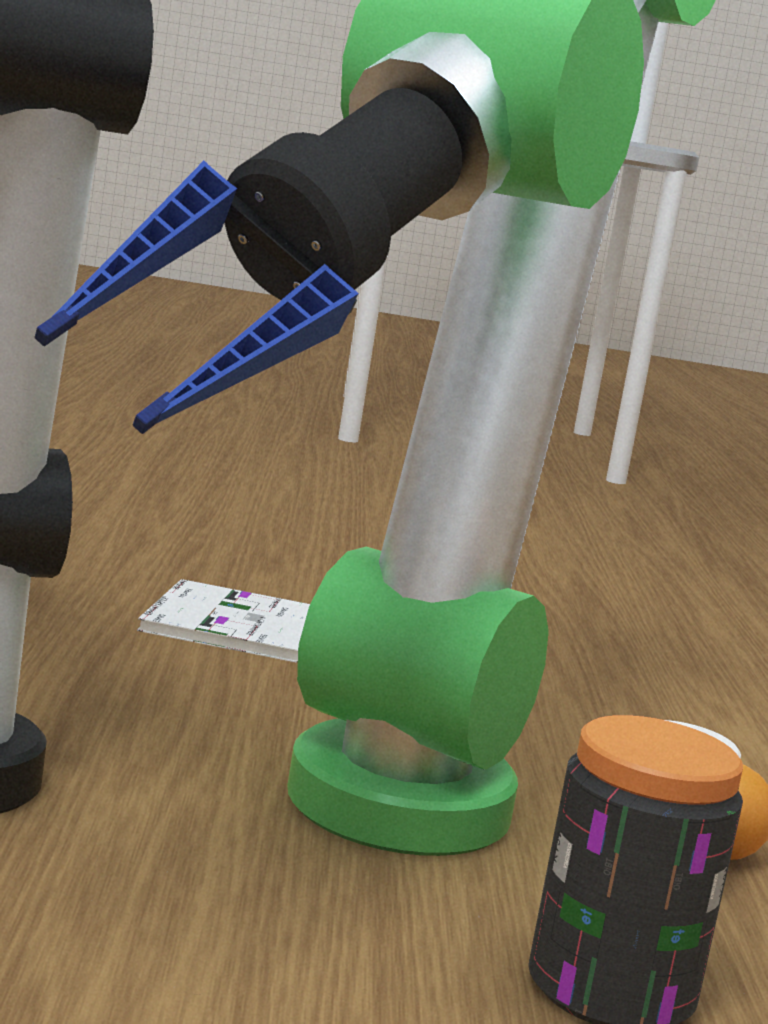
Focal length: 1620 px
Pixel (753, 480) vs the jar located at (636, 871): how much deeper into the scene is the first? Answer: 168 cm
please estimate depth for pixel (335, 773) Answer: 98 cm
At what distance from the camera does pixel (373, 741) appear? Answer: 99 cm
How far is pixel (673, 31) from me, looking through this camera? Answer: 387 cm
Depth order question: does pixel (690, 533) come after pixel (344, 556) going away from the camera? Answer: yep
How far away does pixel (647, 213) sit from the point where this was shot? Answer: 396 cm
Determine the distance from the jar located at (636, 871) to pixel (753, 480). Answer: 175 cm
